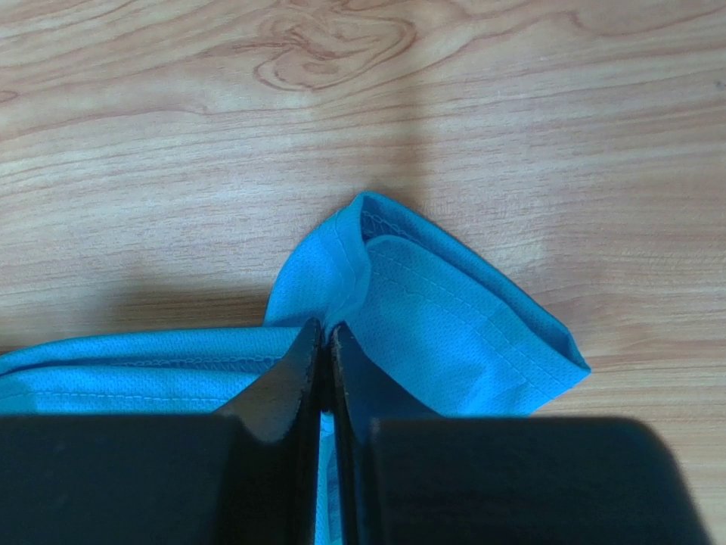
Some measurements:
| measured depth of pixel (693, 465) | 0.178 metres |
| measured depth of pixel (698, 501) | 0.184 metres |
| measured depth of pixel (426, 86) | 0.138 metres |
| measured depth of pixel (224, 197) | 0.154 metres |
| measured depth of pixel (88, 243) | 0.164 metres |
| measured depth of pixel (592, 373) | 0.168 metres |
